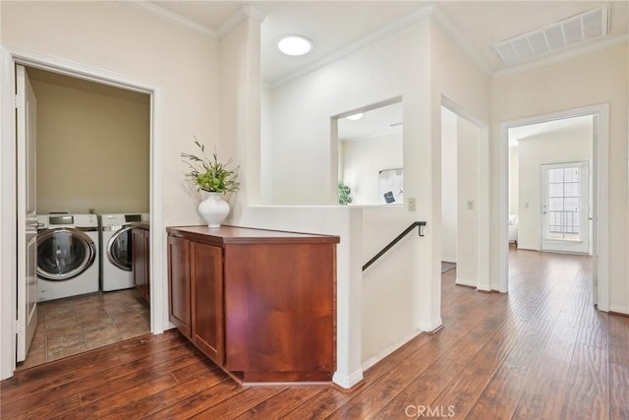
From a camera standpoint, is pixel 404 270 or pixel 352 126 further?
pixel 352 126

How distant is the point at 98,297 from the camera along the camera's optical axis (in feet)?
11.2

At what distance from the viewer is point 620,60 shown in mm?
2939

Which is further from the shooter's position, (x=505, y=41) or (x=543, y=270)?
(x=543, y=270)

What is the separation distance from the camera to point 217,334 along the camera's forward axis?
1.82 m

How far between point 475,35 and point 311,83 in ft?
5.90

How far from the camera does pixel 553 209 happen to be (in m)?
6.89

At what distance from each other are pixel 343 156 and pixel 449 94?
463 cm

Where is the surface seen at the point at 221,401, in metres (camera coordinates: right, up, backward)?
(-0.51, -1.04, -1.61)

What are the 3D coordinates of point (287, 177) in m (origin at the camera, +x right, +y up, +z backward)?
(-0.37, 0.44, -4.00)

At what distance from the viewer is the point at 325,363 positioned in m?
1.75

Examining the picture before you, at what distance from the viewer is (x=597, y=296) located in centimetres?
309

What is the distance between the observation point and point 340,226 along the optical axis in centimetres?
172

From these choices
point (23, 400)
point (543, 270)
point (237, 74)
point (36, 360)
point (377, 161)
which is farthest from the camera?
point (377, 161)

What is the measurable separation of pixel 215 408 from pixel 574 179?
8.22 m

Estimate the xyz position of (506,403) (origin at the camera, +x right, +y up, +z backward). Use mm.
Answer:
(1028, -1036, -1585)

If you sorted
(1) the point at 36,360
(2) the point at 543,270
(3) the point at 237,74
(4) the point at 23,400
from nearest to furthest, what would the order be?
(4) the point at 23,400
(1) the point at 36,360
(3) the point at 237,74
(2) the point at 543,270

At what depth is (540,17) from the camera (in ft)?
8.66

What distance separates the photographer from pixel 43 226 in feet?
10.3

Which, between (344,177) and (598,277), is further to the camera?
(344,177)

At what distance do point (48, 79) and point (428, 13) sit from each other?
13.6 feet

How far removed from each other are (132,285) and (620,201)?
17.9 feet

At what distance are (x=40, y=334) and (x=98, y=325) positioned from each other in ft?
1.24
